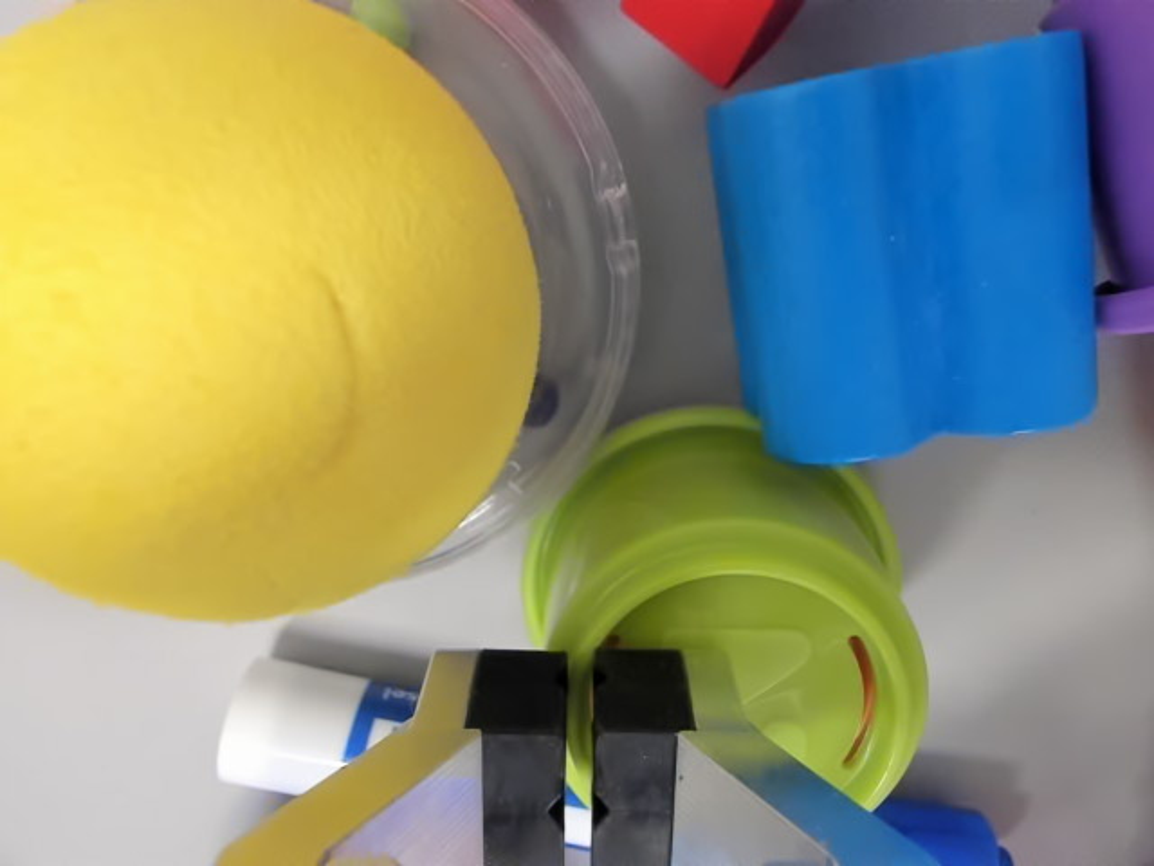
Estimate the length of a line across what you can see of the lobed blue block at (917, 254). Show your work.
Physical size ≈ 4.0 cm
Opposite edges: (892, 65), (942, 435)
Size in pixels = √((942 − 892)² + (435 − 65)²) = 373 px
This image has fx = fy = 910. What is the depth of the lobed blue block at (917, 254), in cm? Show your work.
Distance = focal length × physical size ÷ size in pixels = 910 × 4.0 ÷ 373 = 9.8 cm
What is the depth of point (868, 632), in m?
0.10
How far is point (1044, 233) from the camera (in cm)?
9.3
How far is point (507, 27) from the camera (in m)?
0.12
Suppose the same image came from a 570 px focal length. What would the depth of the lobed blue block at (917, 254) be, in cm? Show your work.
Distance = focal length × physical size ÷ size in pixels = 570 × 4.0 ÷ 373 = 6.1 cm
